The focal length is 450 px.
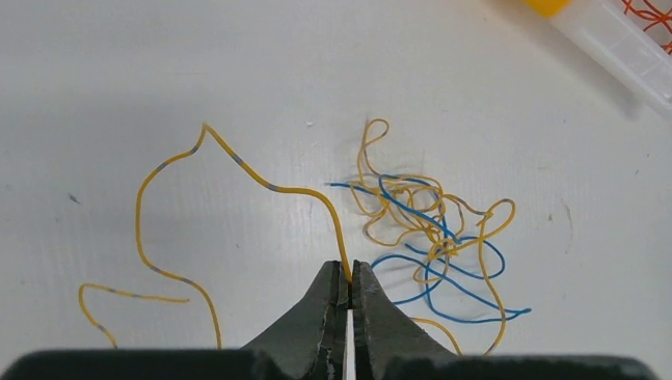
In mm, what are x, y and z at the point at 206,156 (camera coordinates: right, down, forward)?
(-75, -19, 266)

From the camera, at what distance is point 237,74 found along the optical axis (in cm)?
27.0

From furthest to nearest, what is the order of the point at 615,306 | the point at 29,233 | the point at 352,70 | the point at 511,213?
the point at 615,306, the point at 511,213, the point at 352,70, the point at 29,233

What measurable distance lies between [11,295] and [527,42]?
0.348 meters

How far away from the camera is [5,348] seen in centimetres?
24.3

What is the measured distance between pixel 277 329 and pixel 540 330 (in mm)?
293

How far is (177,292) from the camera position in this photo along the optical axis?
0.861ft

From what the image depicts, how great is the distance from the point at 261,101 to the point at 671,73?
26.6 centimetres

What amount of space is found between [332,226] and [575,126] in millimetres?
193

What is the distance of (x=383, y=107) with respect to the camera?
29.1 cm

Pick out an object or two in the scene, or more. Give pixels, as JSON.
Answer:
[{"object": "clear bin", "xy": [657, 78]}]

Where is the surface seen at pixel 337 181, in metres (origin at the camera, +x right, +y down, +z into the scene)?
(0.000, -0.006, 0.284)

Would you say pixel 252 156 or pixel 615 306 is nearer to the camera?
pixel 252 156

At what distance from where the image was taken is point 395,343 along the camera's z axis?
8.1 centimetres

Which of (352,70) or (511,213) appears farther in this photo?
(511,213)

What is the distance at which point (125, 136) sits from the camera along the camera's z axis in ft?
0.841

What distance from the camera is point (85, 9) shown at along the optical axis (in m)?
0.253

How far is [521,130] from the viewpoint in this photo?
0.315 meters
